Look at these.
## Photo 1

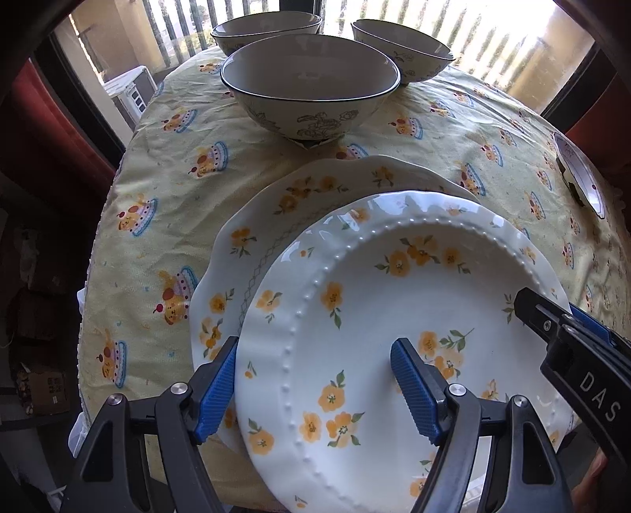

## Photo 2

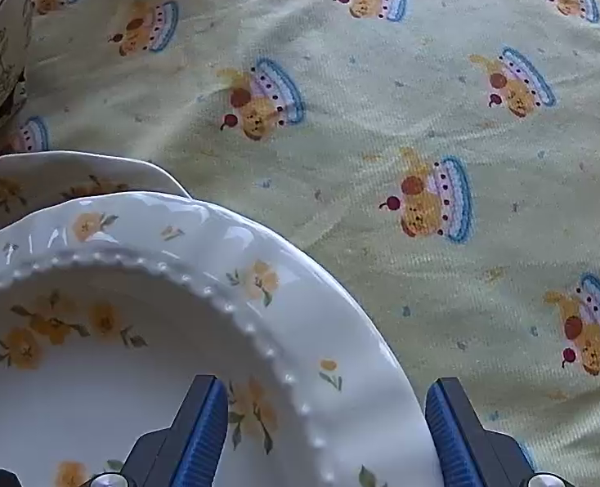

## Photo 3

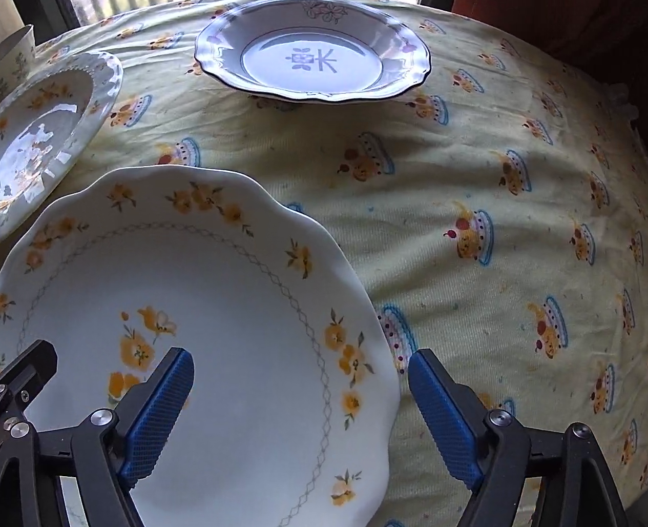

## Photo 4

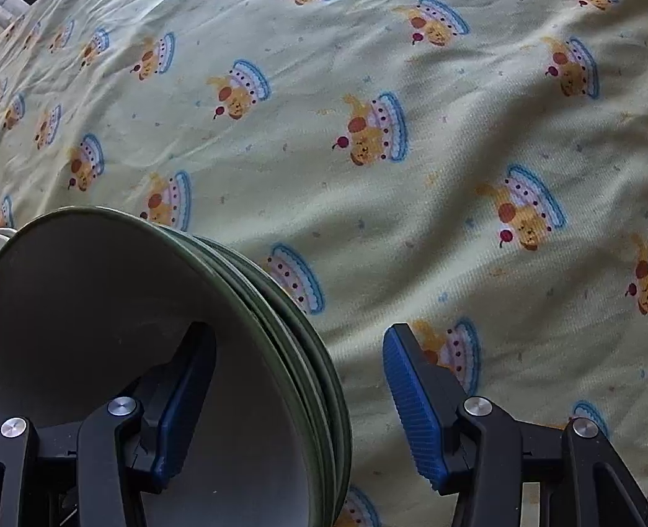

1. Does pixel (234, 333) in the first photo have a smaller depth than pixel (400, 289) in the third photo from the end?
Yes.
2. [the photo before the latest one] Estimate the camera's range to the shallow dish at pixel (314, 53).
Approximately 22.1 centimeters.
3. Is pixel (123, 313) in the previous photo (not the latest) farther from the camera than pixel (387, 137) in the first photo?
No.
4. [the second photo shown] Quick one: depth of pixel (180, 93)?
Approximately 21.2 centimeters.
